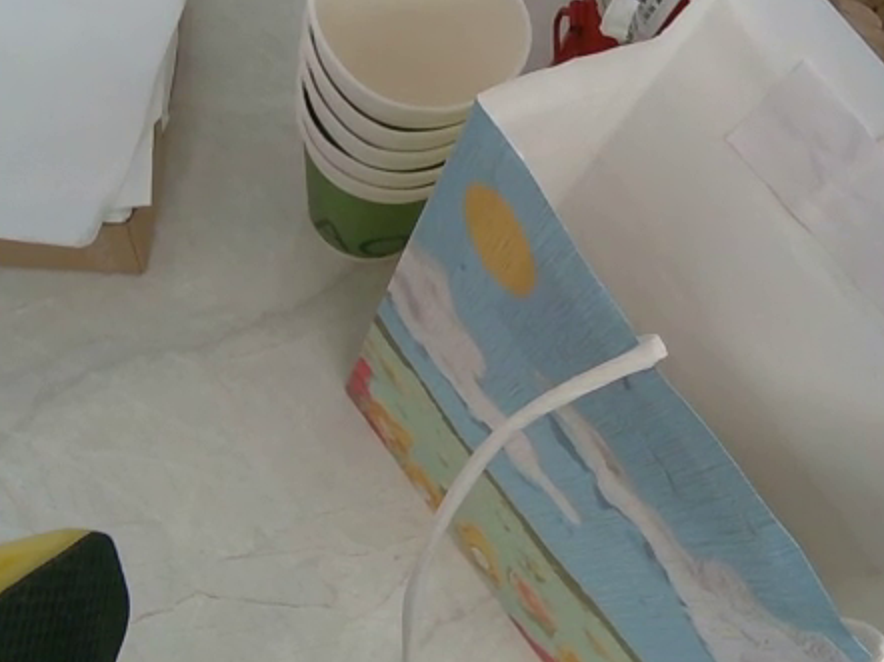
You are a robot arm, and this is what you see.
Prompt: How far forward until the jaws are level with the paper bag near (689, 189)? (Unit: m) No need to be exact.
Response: Roughly 0.20 m ahead of the tips.

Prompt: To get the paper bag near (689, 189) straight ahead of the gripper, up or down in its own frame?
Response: For pointing at the paper bag near (689, 189), the required vertical shift in gripper coordinates is down.

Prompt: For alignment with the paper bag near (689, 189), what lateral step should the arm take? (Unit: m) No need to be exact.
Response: Roughly 0.07 m right for the paper bag near (689, 189).

